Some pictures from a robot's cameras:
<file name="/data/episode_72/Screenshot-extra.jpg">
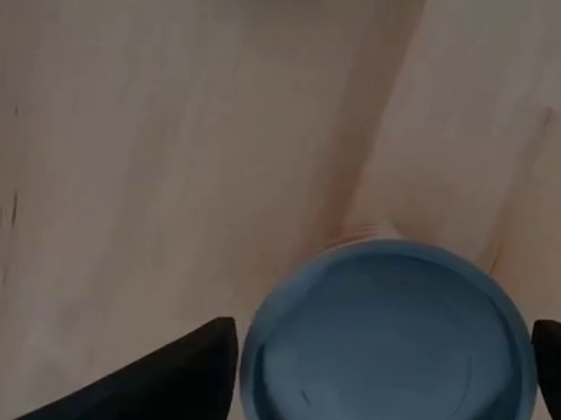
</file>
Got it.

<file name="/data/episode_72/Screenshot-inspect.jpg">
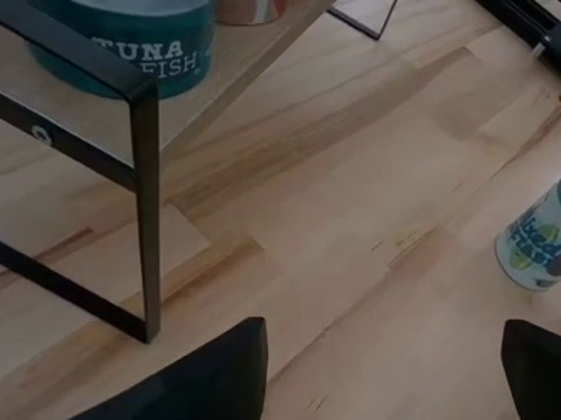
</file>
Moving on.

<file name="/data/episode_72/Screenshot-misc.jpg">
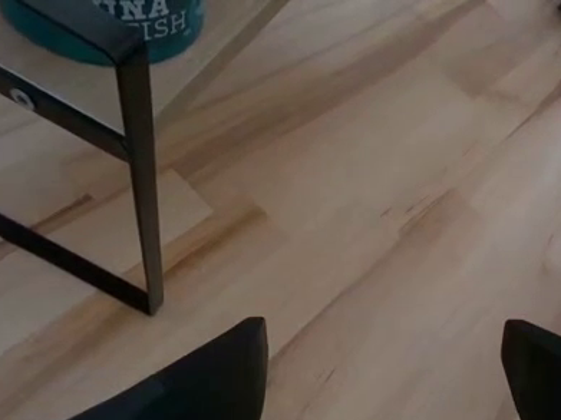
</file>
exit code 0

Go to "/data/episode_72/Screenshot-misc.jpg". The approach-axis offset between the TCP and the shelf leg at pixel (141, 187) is 58 millimetres.
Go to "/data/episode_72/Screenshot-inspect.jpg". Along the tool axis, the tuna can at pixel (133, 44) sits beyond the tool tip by 63 millimetres.
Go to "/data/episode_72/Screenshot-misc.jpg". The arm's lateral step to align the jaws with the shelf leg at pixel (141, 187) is 81 millimetres to the left.
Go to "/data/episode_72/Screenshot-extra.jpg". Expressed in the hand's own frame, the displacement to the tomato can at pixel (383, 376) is 2 millimetres to the left, 7 millimetres down and 4 millimetres back.
